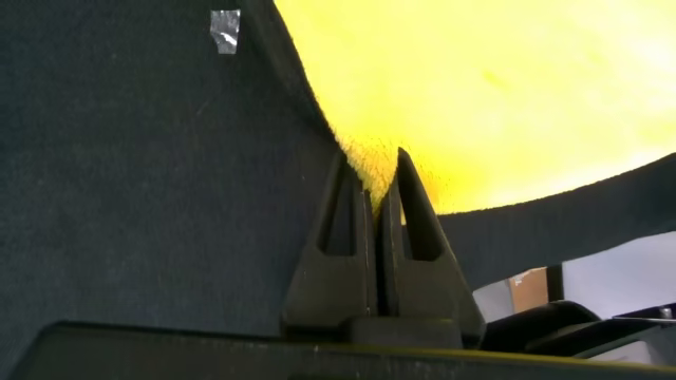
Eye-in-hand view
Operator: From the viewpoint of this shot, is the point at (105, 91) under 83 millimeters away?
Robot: No.
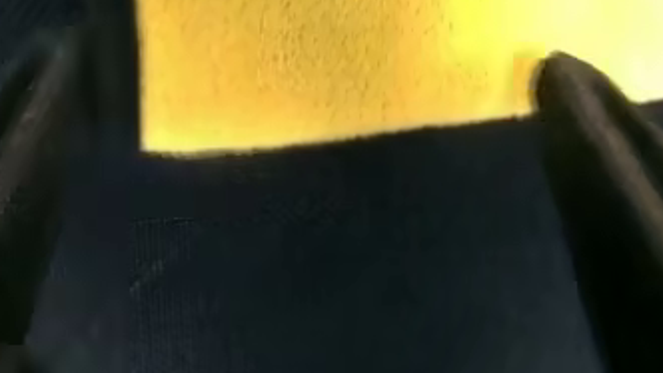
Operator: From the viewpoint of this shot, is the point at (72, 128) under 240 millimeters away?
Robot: Yes.
